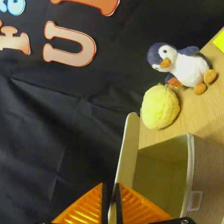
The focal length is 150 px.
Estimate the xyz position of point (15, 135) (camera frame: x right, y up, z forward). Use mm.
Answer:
(-623, -167, 847)

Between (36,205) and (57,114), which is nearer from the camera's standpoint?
(36,205)

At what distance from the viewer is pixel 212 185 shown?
0.601ft

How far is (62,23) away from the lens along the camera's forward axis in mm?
576

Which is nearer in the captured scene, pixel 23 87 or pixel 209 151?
pixel 209 151

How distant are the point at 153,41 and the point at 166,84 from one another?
23.3cm

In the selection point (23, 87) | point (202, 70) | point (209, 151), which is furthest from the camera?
point (23, 87)

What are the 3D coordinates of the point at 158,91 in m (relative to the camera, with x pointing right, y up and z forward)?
(0.161, 0.083, 0.518)

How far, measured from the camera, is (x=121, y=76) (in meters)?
0.869

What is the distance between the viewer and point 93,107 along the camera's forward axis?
1052 mm

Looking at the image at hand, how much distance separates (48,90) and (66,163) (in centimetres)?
59.3

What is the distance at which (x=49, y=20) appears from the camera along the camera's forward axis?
1.832 ft

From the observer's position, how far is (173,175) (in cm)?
35.9

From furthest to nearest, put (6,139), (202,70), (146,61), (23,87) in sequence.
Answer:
(23,87) > (6,139) > (146,61) > (202,70)

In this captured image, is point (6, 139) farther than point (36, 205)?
Yes

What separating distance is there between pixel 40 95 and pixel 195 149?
1.037 m

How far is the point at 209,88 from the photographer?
0.404 meters

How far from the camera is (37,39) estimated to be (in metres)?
0.673

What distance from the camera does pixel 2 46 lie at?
72.0 cm

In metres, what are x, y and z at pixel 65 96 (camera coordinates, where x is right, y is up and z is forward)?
(-0.324, 0.126, 1.047)

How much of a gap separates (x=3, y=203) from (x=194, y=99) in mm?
1173

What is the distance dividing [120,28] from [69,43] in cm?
27.3

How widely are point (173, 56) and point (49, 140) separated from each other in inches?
34.15
